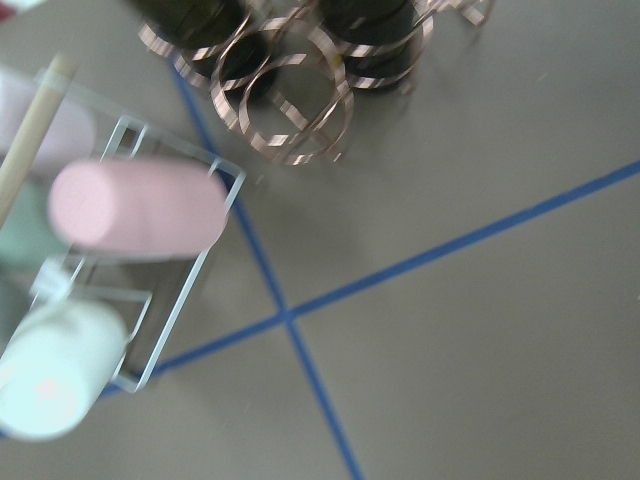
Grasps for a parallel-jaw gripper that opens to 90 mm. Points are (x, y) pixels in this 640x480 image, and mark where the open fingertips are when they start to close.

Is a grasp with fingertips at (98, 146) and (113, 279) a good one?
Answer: Yes

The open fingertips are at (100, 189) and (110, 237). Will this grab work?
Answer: No

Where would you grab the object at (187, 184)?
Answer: [[111, 146], [136, 268]]

